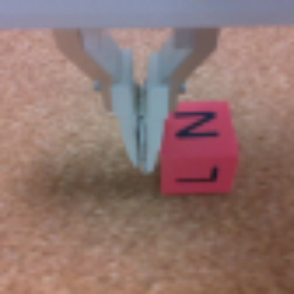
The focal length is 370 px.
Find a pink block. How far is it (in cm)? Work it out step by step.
Location: (201, 152)
Edges: (162, 148), (236, 148)
Apparent size = 236 - 162 = 74 px
True size: about 3.3 cm
Depth = focal length * true size / apparent size = 370 * 3.3 / 74 = 16.5 cm
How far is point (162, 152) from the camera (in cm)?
16.6
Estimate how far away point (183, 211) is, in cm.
18.6
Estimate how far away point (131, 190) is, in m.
0.196
